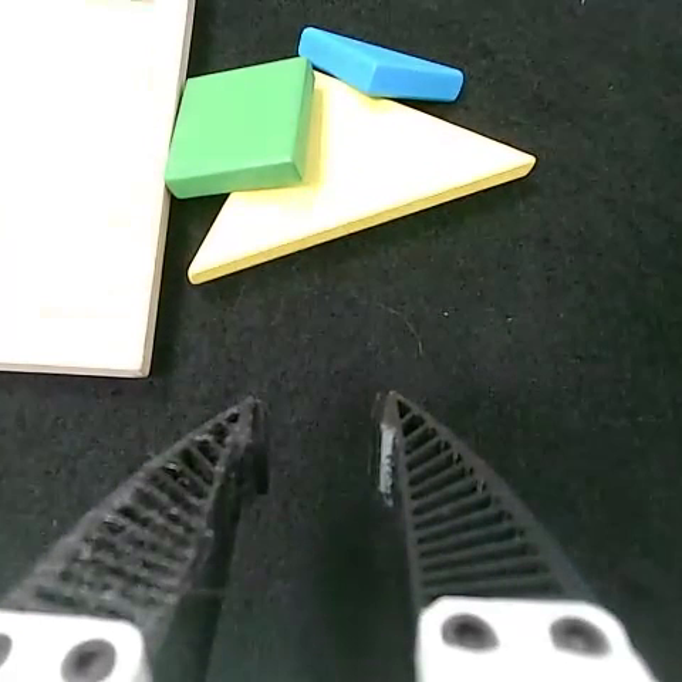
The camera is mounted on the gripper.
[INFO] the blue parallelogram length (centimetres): 5
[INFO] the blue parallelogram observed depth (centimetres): 17
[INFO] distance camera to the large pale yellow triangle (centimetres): 17
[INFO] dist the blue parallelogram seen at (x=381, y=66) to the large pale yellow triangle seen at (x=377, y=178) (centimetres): 3
